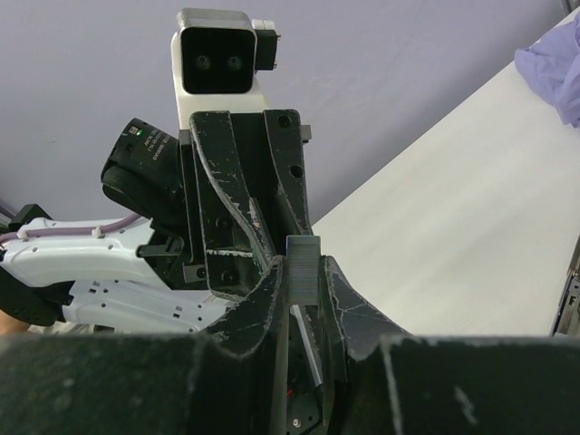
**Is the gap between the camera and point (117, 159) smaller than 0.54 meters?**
yes

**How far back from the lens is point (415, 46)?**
694 millimeters

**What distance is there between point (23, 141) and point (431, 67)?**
722 millimeters

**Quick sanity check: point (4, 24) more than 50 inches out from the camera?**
no

